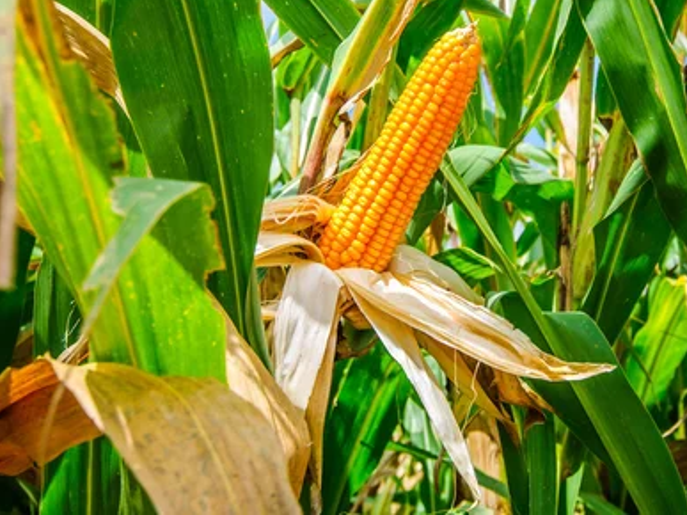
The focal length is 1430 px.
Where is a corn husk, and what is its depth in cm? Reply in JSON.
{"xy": [462, 325], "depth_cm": 95.3}
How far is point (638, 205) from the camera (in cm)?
115.9
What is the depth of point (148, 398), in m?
0.719
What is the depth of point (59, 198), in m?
0.709
